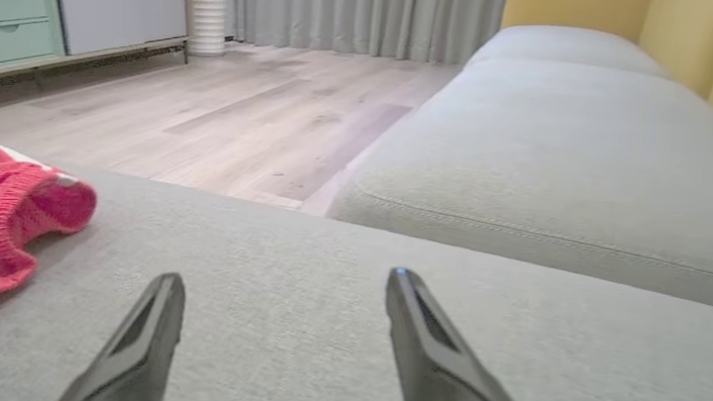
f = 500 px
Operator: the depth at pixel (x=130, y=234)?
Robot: 34 cm
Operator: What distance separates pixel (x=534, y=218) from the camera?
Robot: 55 cm
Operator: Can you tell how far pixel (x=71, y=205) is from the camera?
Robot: 33 cm
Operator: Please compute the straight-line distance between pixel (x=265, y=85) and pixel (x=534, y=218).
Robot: 225 cm
